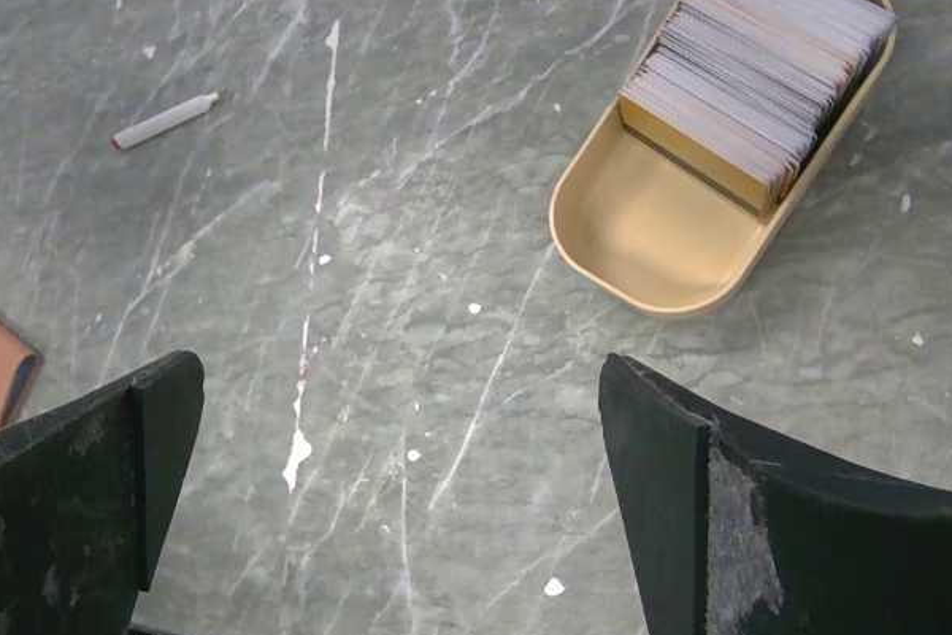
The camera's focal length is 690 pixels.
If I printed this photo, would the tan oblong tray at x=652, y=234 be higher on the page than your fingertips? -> Yes.
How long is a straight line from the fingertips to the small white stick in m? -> 0.444 m away.
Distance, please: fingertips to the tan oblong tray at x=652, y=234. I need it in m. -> Approximately 0.269 m.
